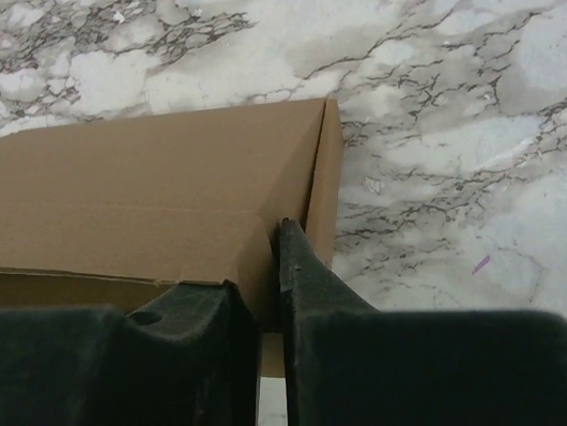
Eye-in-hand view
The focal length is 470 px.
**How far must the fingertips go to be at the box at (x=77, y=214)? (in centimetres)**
Approximately 5.9 cm.

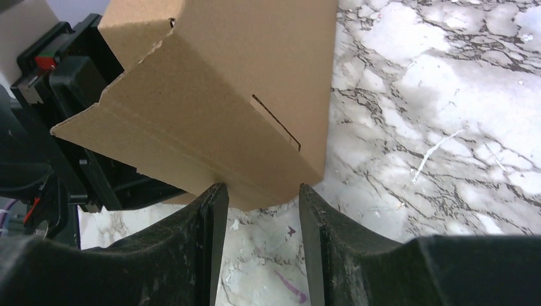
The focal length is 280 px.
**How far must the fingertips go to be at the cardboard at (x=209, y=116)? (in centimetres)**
Approximately 5.5 cm.

